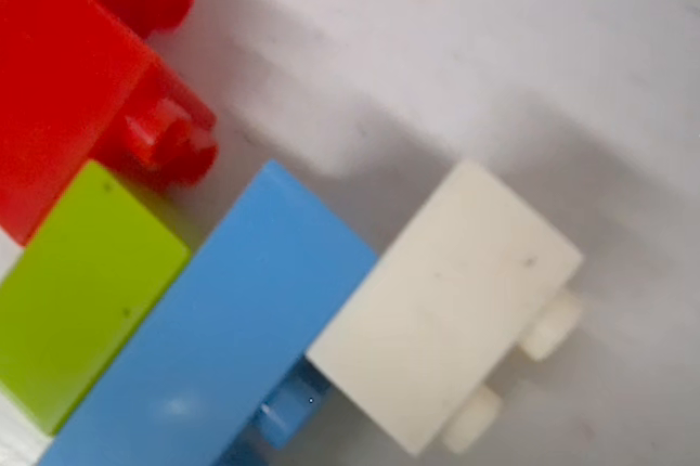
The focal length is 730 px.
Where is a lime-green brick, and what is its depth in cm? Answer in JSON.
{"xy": [106, 254], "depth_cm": 10.3}
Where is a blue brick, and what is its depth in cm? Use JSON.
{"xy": [207, 389], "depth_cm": 10.0}
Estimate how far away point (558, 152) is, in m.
0.116
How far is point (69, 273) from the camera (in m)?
0.104
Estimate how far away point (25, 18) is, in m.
0.105
